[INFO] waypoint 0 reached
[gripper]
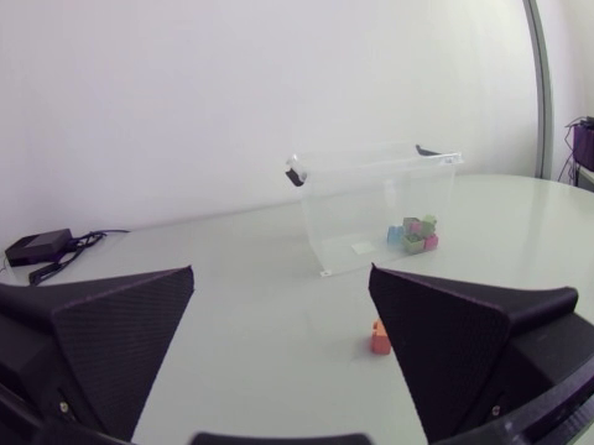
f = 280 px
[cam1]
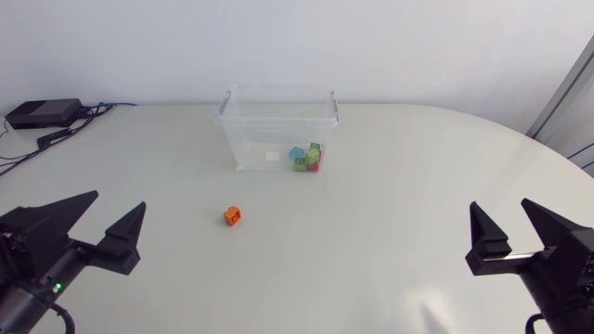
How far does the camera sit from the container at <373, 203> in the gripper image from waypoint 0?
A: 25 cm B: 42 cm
B
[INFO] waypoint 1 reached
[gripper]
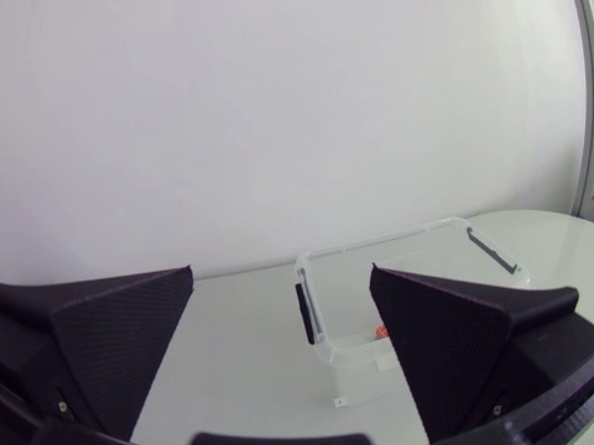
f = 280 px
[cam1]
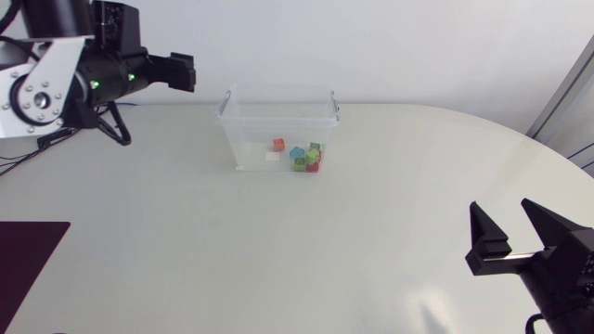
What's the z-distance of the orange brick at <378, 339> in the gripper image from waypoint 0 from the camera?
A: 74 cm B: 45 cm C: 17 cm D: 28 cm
D
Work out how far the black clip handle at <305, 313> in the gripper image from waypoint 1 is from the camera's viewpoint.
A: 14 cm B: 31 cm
B
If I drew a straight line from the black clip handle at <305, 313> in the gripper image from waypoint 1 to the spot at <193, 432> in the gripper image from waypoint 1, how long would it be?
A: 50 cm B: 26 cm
B
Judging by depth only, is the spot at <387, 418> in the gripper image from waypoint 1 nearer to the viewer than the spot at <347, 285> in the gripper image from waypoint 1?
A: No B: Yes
B
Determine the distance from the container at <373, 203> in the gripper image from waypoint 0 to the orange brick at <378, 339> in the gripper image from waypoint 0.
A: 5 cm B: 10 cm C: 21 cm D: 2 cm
C
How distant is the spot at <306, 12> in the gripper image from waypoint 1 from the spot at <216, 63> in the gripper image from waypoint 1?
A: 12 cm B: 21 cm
B
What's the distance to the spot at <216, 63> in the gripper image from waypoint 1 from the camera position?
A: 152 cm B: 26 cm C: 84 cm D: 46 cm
D
